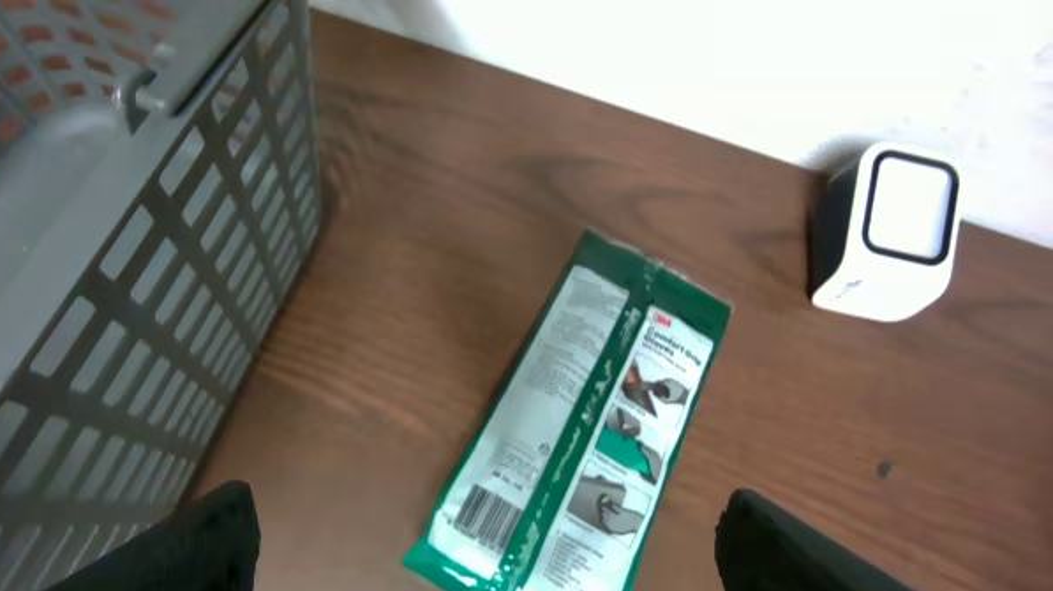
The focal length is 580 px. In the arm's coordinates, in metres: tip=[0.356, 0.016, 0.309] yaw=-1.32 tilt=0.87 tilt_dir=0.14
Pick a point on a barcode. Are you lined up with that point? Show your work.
Barcode: pixel (485, 519)
Where the gripper would land, going straight down: (425, 550)
Offset right in the picture ≈ 0.037 m
Offset up in the picture ≈ 0.019 m
Picture right, in the arm's axes = (cos(yaw), sin(yaw)) = (cos(-1.32), sin(-1.32)) = (0.248, -0.969)
Picture up, in the arm's axes = (-sin(yaw), cos(yaw)) = (0.969, 0.248)
Move = offset right × picture right + offset up × picture up = 0.037 × (0.248, -0.969) + 0.019 × (0.969, 0.248) = (0.028, -0.031) m
Goal = tip + move = (0.356, 0.016) + (0.028, -0.031) = (0.384, -0.015) m
Length of the move = √(0.028² + (-0.031)²) = 0.042 m
Lined up (within 0.02 m)? 0.042 ≥ 0.02, so no
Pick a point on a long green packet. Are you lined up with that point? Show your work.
Long green packet: pixel (530, 546)
Where the gripper would land, going straight down: (425, 550)
Offset right in the picture ≈ 0.065 m
Offset up in the picture ≈ 0.004 m
Picture right, in the arm's axes = (cos(yaw), sin(yaw)) = (cos(-1.32), sin(-1.32)) = (0.248, -0.969)
Picture up, in the arm's axes = (-sin(yaw), cos(yaw)) = (0.969, 0.248)
Move = offset right × picture right + offset up × picture up = 0.065 × (0.248, -0.969) + 0.004 × (0.969, 0.248) = (0.020, -0.062) m
Goal = tip + move = (0.356, 0.016) + (0.020, -0.062) = (0.376, -0.046) m
Length of the move = √(0.020² + (-0.062)²) = 0.065 m
Lined up (within 0.02 m)? 0.065 ≥ 0.02, so no
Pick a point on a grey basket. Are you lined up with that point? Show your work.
Grey basket: pixel (106, 325)
Where the gripper would land, going straight down: (425, 550)
Offset right in the picture ≈ -0.118 m
Offset up in the picture ≈ 0.065 m
Picture right, in the arm's axes = (cos(yaw), sin(yaw)) = (cos(-1.32), sin(-1.32)) = (0.248, -0.969)
Picture up, in the arm's axes = (-sin(yaw), cos(yaw)) = (0.969, 0.248)
Move = offset right × picture right + offset up × picture up = -0.118 × (0.248, -0.969) + 0.065 × (0.969, 0.248) = (0.034, 0.130) m
Goal = tip + move = (0.356, 0.016) + (0.034, 0.130) = (0.390, 0.146) m
Length of the move = √(0.034² + 0.130²) = 0.134 m
Lined up (within 0.02 m)? 0.134 ≥ 0.02, so no
